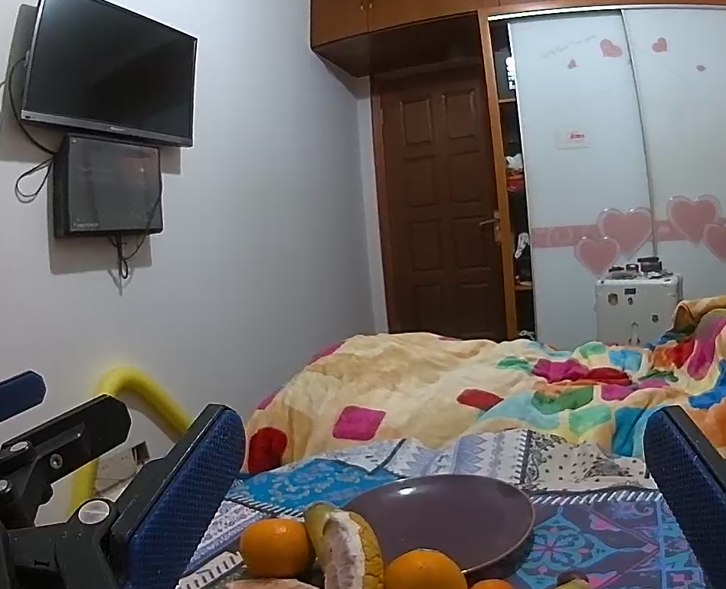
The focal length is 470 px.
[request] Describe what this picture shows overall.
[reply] A robot gripper's view of a bedroom shows fruit and a plate on a patterned cloth, with a colourful blanket, a door and a wardrobe behind.
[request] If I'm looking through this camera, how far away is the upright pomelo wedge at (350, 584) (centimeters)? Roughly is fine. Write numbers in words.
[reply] Twenty-eight centimetres.
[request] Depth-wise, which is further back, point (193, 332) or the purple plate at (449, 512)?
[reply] Point (193, 332).
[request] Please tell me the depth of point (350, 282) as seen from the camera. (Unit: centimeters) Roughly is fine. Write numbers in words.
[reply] Two hundred ninety-four centimetres.
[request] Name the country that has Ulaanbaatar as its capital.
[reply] Ulaanbaatar is the capital of Mongolia.
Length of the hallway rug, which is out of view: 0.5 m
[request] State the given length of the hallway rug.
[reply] 0.5 m
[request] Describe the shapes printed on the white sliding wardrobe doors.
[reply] Pink hearts
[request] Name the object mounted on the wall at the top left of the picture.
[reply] It is a flat-screen television.
